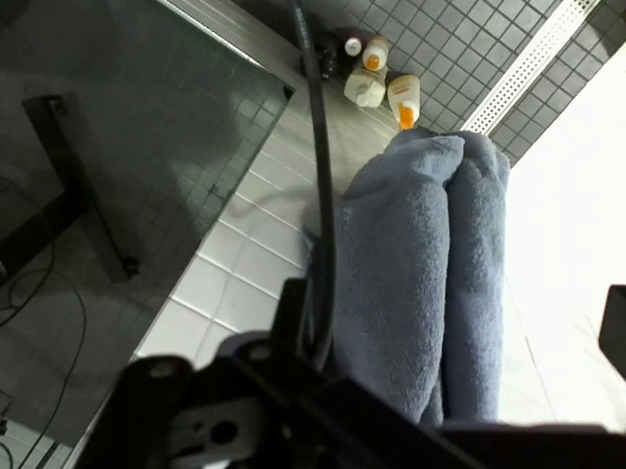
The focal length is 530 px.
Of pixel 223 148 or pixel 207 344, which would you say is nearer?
pixel 207 344

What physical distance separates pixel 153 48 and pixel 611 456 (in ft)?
4.83

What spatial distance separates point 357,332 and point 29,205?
1.50 metres

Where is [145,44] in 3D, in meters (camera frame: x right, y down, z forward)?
(-0.415, -0.477, 1.388)

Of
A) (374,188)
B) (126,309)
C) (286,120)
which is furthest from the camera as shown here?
(126,309)

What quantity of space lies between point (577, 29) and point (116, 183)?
1.29m

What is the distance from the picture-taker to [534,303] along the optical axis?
946 mm

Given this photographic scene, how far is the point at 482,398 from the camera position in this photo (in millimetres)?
407

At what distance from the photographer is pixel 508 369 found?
704 millimetres

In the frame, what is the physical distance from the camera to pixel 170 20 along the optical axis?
135.2 centimetres

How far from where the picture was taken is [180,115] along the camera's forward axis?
4.811 feet

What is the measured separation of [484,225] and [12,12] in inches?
52.66

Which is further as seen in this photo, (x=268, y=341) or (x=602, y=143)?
(x=602, y=143)

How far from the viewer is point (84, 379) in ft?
6.54

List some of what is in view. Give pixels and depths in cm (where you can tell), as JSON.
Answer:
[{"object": "white shower floor", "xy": [622, 191], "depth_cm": 141.1}, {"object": "black cable", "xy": [325, 220]}]

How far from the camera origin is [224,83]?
1411 millimetres

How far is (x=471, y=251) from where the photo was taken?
0.55 meters

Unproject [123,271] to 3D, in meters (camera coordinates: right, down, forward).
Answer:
(-0.571, 0.112, 1.682)
